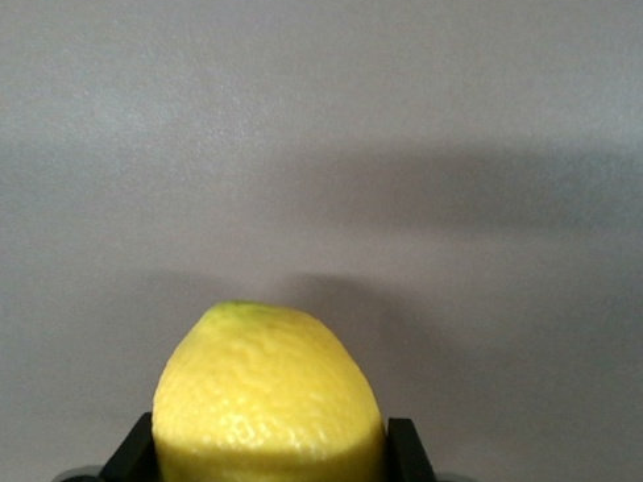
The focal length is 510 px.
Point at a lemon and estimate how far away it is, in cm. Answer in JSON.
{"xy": [269, 431], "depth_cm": 12.5}
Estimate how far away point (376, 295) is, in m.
0.203
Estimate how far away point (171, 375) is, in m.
0.140
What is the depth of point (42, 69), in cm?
19.4
